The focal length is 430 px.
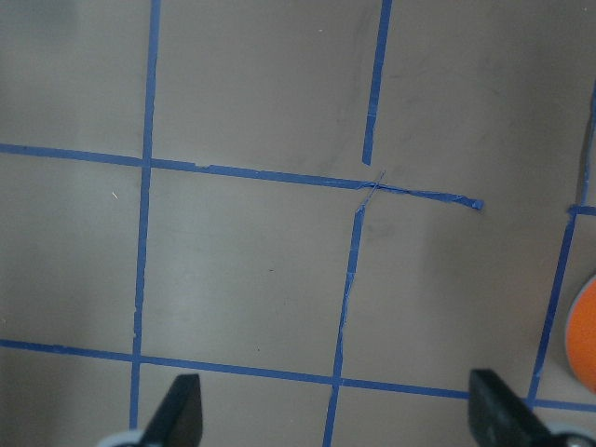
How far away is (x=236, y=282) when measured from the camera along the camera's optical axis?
507 mm

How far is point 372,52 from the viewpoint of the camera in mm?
464

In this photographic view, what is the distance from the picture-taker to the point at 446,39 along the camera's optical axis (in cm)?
46.1

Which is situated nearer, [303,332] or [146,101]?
[146,101]

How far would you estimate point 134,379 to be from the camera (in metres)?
0.529

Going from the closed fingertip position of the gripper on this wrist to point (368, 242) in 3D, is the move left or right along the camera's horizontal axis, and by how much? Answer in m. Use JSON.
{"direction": "right", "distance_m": 0.067}

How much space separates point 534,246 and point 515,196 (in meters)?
0.062

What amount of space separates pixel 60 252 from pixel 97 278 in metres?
0.051

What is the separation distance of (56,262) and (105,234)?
70 millimetres

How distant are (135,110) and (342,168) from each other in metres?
0.238

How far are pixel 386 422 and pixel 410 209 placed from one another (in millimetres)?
265

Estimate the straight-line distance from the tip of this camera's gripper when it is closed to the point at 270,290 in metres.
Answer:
0.350

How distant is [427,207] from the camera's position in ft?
1.605

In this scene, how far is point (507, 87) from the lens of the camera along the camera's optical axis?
467 mm

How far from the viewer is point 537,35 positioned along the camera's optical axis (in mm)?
458

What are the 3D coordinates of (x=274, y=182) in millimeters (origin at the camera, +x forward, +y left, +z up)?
(488, 28, 49)

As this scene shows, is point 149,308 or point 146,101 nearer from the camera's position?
point 146,101

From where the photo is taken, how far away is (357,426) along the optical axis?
53.3cm

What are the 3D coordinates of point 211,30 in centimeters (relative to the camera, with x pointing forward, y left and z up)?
(46.3, 9.4, 20.9)

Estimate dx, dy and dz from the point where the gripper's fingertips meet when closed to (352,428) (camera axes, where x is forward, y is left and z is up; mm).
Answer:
(373, -54, -194)

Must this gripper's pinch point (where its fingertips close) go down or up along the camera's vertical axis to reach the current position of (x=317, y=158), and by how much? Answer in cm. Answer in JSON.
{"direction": "up", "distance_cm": 13.2}

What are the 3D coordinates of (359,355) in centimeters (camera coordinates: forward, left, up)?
(51.8, -7.3, -15.6)

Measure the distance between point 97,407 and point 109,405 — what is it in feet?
0.052

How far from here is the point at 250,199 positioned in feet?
1.612
